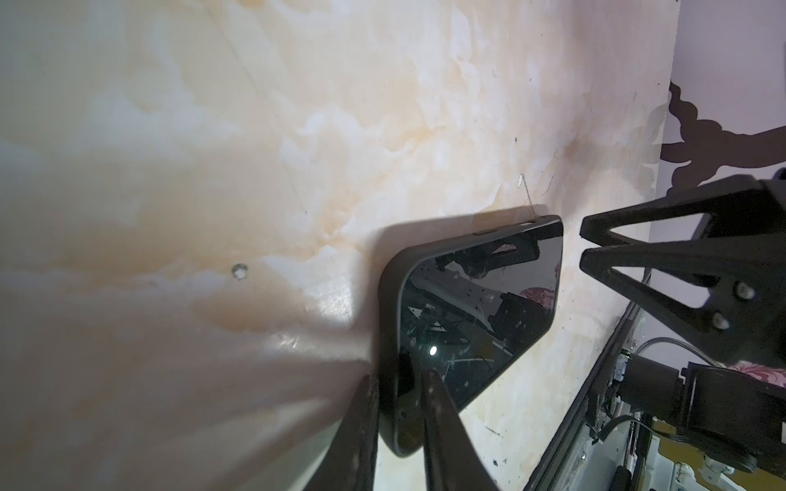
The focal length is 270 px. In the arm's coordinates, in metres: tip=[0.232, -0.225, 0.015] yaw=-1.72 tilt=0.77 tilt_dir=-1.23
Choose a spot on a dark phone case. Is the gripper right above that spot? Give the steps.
Dark phone case: pixel (397, 271)
Spot straight below the gripper: (395, 392)
Offset right in the image ≈ 0.002 m
Offset up in the image ≈ 0.039 m
Image right, in the arm's axes = (cos(yaw), sin(yaw)) = (cos(-1.72), sin(-1.72)) = (-0.149, -0.989)
Image up, in the arm's axes = (-sin(yaw), cos(yaw)) = (0.989, -0.149)
Move = offset right * image right + offset up * image up = 0.002 * (-0.149, -0.989) + 0.039 * (0.989, -0.149) = (0.038, -0.008) m
Target = tip + move = (0.232, -0.225) + (0.038, -0.008) = (0.270, -0.233) m
Distance to move = sqrt(0.038^2 + (-0.008)^2) = 0.039 m
Lined up (within 0.02 m)? 0.039 >= 0.02, so no
